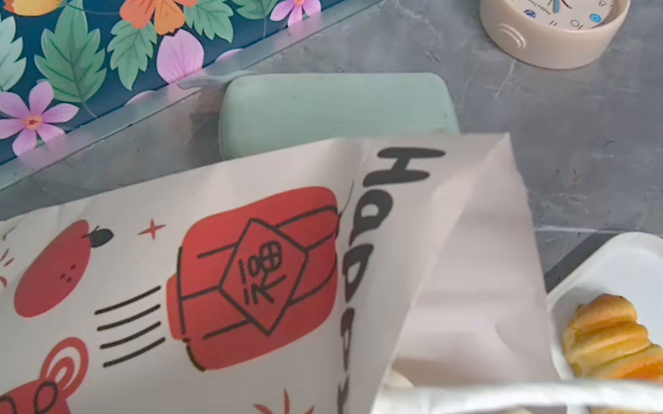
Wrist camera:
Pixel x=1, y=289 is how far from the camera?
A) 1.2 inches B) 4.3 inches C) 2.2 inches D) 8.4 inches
D)

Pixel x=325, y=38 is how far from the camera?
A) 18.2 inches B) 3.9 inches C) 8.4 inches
A)

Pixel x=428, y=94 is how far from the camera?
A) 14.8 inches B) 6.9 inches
A)

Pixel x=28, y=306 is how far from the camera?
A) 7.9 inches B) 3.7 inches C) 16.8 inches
A)

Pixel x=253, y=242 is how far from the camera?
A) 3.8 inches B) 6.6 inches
B)

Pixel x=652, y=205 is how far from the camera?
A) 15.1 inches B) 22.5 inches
A)

